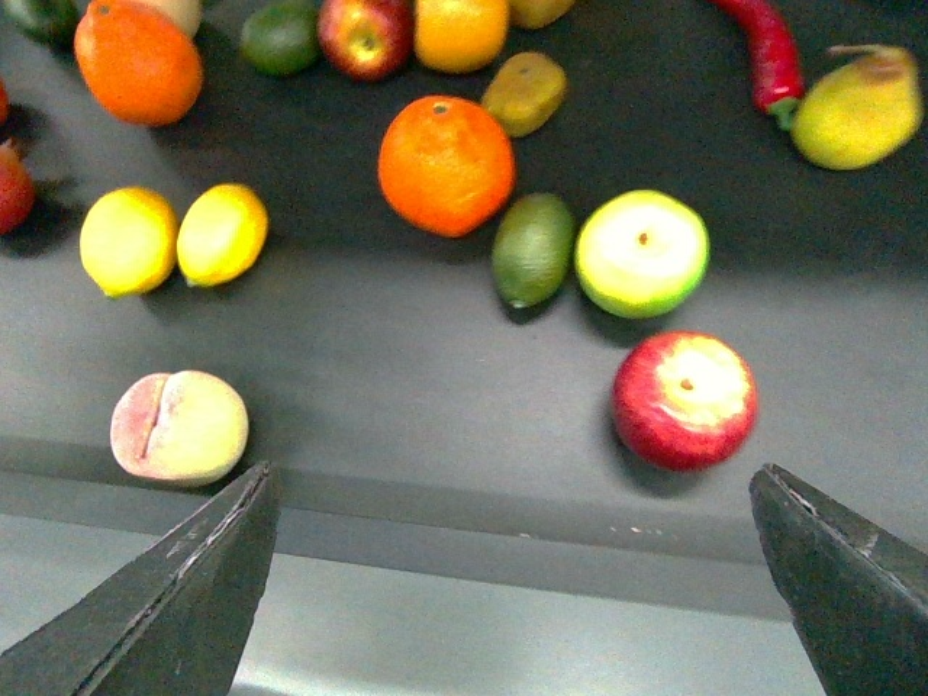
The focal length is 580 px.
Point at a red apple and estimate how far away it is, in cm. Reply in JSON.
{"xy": [683, 400], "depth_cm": 32.5}
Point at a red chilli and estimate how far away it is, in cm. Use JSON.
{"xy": [772, 55], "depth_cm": 45.3}
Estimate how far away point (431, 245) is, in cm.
45.6
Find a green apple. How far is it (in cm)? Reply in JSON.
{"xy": [641, 251], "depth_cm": 36.8}
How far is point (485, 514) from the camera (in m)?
0.376
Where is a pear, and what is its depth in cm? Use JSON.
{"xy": [857, 108], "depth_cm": 39.8}
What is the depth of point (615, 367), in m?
0.400
